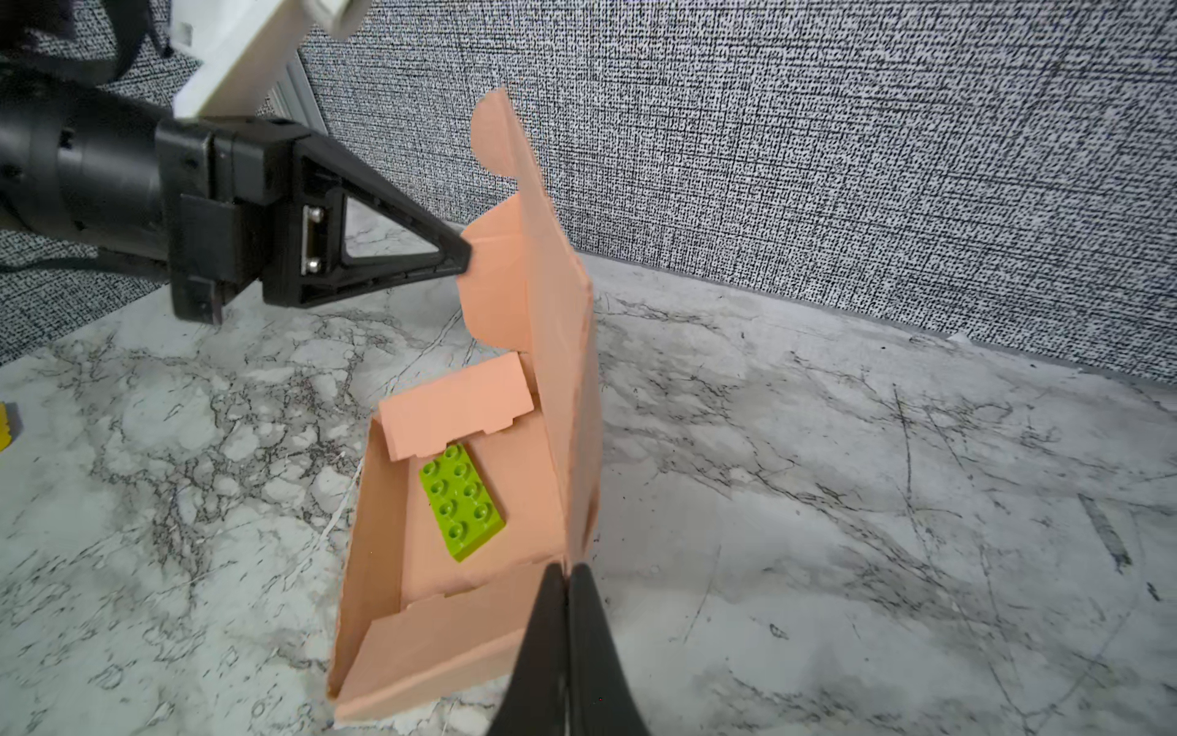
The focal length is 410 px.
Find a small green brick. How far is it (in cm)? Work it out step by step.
Pixel: (462, 504)
Opposite edges: (435, 457), (481, 546)
Size in pixels = sqrt((481 - 435)^2 + (546 - 457)^2) = 100 px
Real size: about 5.8 cm
Distance from the camera = focal length * real size / size in pixels = 410 * 5.8 / 100 = 23.8 cm
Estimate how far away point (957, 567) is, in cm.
22.5
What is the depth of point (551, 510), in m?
0.228
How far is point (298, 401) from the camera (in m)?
0.335
